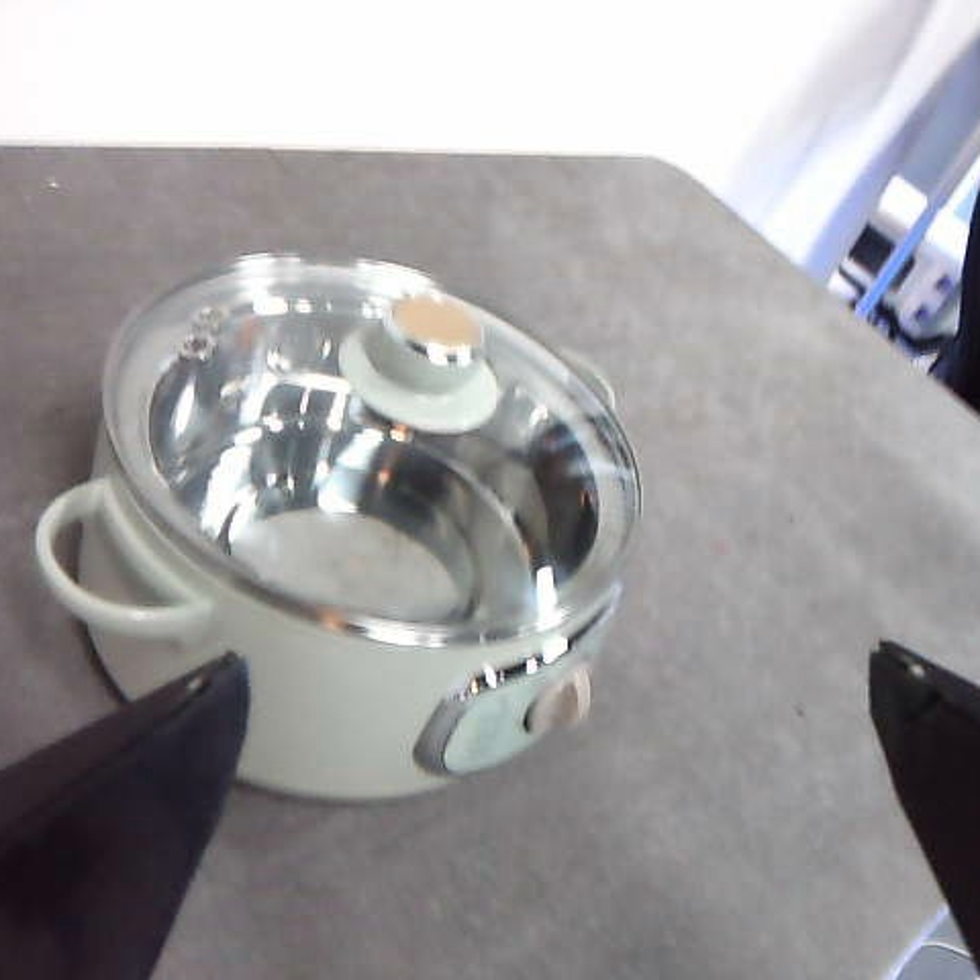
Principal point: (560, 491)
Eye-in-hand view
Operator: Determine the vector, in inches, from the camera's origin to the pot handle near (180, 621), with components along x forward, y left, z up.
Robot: (13.1, 5.3, -1.8)
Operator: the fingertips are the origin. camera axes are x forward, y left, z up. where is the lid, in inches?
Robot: (16.0, 4.5, 1.1)
